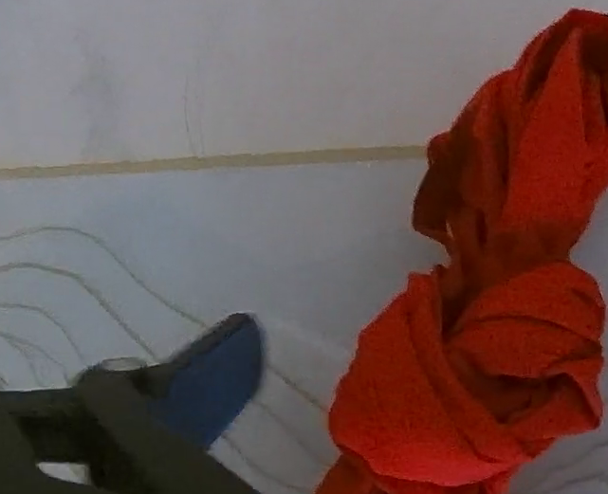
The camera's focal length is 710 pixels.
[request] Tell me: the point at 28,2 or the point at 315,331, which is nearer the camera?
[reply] The point at 315,331.
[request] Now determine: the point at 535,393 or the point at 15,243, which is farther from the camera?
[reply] The point at 15,243.
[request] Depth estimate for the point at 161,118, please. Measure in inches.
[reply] Around 8.6 inches.
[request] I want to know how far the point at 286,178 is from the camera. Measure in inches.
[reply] Around 7.8 inches.
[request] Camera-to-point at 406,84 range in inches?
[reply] Around 7.8 inches.
